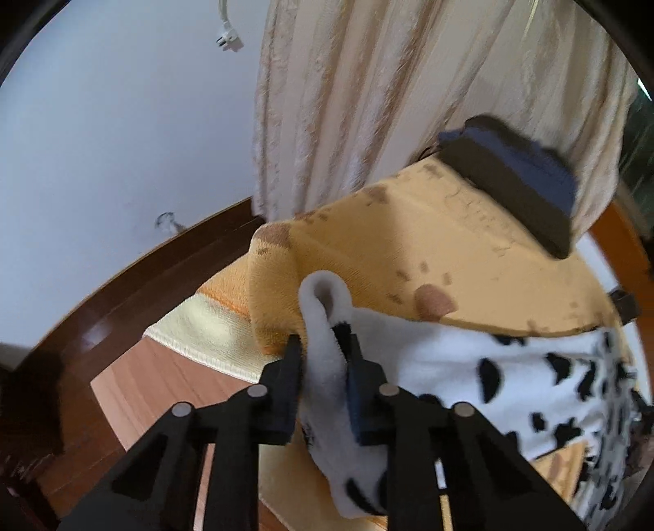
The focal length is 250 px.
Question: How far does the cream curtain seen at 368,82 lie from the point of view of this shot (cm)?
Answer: 45.7 cm.

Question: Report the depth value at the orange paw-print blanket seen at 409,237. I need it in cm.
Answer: 22.0 cm.

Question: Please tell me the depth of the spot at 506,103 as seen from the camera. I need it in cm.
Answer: 31.3 cm.

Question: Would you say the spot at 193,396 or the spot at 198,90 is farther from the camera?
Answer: The spot at 198,90.

